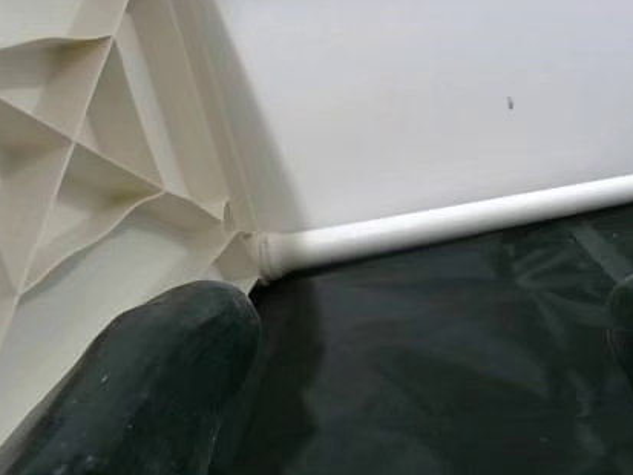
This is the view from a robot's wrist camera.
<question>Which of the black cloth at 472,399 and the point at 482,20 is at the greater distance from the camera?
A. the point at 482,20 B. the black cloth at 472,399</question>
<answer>A</answer>
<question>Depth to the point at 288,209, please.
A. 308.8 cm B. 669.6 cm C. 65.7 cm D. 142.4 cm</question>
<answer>C</answer>
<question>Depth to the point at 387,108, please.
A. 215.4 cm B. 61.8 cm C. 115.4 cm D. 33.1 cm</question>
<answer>B</answer>
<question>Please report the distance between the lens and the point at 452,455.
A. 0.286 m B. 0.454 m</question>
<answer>A</answer>
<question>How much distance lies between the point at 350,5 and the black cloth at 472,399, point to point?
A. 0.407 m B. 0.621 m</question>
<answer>A</answer>
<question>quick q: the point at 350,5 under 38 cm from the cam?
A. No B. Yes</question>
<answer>A</answer>
